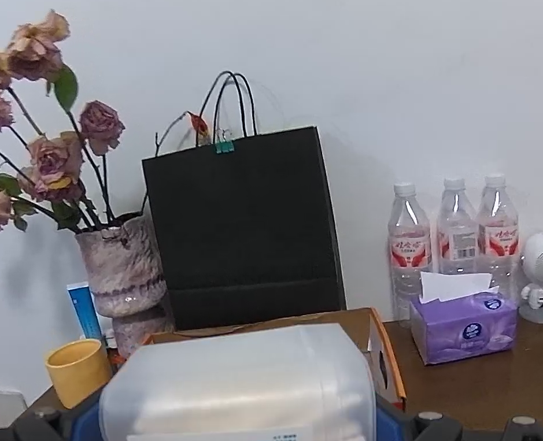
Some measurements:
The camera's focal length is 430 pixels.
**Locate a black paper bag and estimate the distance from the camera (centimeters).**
column 244, row 231, 58.2 cm

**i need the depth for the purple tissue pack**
50.4 cm.

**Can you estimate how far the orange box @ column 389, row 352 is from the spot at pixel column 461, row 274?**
22.6 cm.

